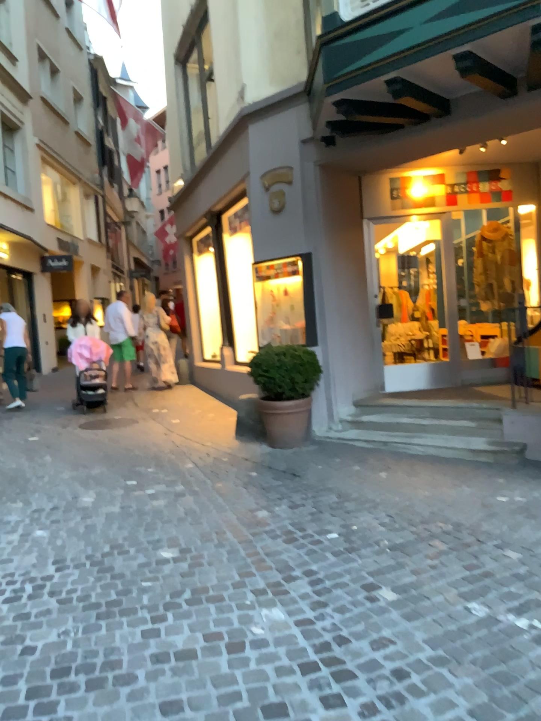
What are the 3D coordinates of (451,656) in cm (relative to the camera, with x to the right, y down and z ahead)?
(69, 115, 229)

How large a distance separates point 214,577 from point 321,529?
84cm

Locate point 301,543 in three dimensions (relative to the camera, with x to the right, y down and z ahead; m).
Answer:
(0.18, 1.09, 3.45)

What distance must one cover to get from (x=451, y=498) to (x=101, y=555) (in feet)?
7.54

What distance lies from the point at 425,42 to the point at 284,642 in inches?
156

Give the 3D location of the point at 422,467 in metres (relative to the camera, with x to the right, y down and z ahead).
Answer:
(1.27, 0.95, 5.00)

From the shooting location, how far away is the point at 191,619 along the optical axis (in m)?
2.65

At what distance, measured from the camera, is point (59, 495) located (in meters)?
4.54

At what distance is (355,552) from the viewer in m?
3.29

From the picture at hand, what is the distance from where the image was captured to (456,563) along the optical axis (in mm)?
3094

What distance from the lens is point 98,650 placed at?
2.45 meters

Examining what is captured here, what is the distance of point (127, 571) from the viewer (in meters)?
3.17

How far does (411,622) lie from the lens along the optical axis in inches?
99.9

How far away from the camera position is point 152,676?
2256 millimetres

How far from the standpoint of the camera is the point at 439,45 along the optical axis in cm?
421
